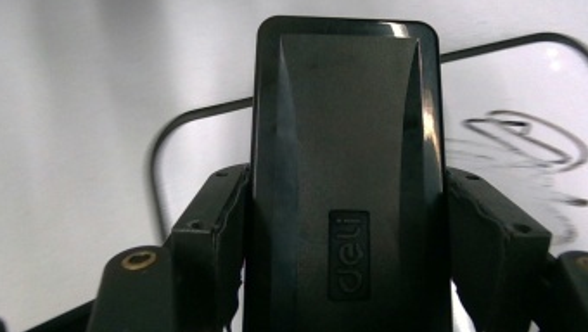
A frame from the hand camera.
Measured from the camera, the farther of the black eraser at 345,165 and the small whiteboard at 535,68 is the small whiteboard.
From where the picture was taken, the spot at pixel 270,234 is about 3 inches away.
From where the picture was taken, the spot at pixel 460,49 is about 5 inches away.
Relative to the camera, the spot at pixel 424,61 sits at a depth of 3 inches.
